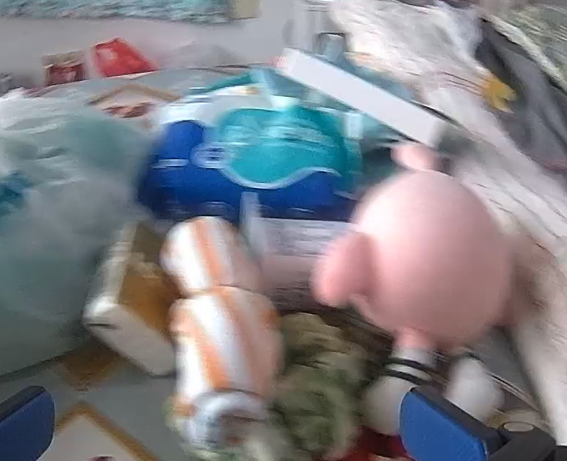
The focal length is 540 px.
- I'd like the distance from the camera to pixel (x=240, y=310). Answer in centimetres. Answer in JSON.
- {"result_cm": 21.4}
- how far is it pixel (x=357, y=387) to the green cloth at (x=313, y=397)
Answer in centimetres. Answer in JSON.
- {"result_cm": 2.2}
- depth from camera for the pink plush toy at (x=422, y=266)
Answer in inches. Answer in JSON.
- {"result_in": 8.1}
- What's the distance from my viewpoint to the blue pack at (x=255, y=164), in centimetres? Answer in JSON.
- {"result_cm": 28.8}
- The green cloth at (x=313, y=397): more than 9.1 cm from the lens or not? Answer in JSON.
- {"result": true}
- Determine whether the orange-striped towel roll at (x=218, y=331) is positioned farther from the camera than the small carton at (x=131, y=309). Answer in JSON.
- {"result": false}
